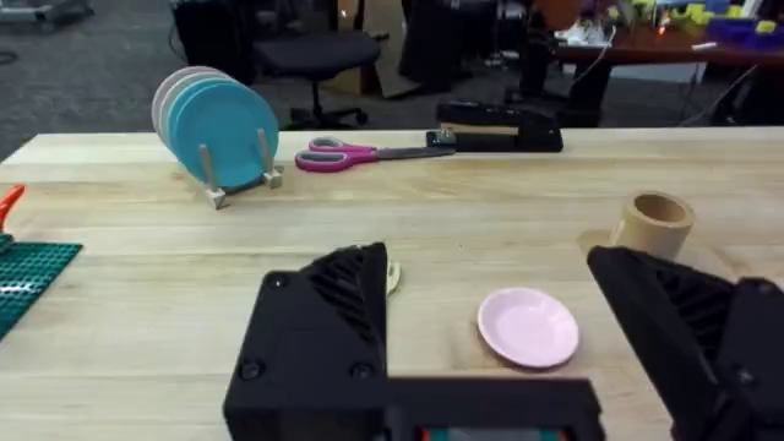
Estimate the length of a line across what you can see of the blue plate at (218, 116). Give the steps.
Real size ≈ 11.4 cm
Edge pixels: (195, 91), (255, 178)
Size in pixels = √((255 - 195)² + (178 - 91)²) = 106 px
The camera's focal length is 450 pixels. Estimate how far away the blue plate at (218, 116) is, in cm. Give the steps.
Depth = focal length × real size / size in pixels = 450 × 11.4 / 106 = 48.4 cm
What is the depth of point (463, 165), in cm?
57.6
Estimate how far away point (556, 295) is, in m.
0.399
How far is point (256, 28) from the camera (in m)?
2.281
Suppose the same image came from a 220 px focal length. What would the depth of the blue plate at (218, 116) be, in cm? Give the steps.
Depth = focal length × real size / size in pixels = 220 × 11.4 / 106 = 23.7 cm
